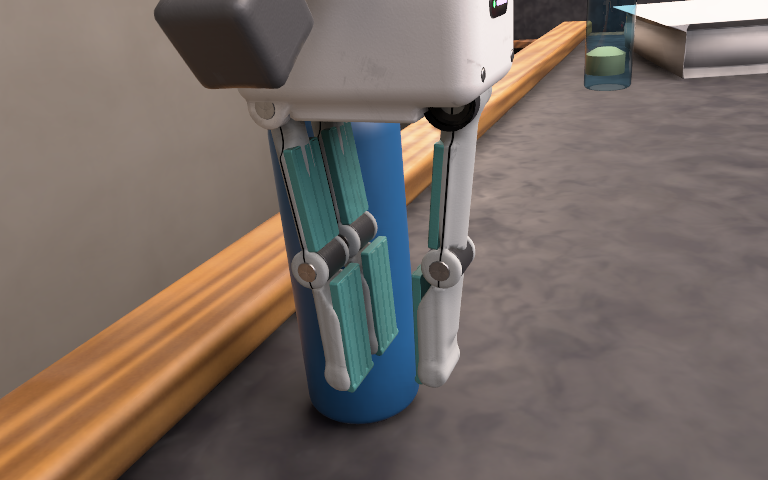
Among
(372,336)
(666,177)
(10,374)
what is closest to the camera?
(372,336)

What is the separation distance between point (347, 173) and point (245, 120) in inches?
79.40

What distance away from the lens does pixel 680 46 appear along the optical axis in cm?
108.2

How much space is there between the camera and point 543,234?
0.552 meters

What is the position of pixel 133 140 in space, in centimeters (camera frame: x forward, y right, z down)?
(173.4, -68.2, -27.1)

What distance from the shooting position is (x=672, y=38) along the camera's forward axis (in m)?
1.103

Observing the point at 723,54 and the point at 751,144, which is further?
the point at 723,54

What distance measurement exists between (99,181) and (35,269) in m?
0.277

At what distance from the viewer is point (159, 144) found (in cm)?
182.2

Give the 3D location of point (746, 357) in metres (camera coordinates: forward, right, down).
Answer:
(0.370, 0.211, 0.068)

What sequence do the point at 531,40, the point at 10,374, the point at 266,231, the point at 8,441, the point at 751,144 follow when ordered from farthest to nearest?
the point at 531,40 → the point at 10,374 → the point at 751,144 → the point at 266,231 → the point at 8,441

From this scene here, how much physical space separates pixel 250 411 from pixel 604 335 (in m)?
0.223

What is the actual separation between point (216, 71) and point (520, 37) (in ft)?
7.639

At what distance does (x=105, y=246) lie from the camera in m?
1.681

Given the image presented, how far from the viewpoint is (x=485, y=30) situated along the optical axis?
0.589 feet

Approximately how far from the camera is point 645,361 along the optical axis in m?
0.375

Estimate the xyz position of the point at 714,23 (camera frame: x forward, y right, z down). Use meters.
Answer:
(1.054, 0.547, -0.358)

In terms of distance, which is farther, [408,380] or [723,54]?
[723,54]

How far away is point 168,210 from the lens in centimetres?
187.9

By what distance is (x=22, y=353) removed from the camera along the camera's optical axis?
149.0 cm

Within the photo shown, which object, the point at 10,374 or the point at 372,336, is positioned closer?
the point at 372,336

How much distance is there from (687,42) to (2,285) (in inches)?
58.31

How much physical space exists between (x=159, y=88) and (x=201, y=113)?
0.186 m
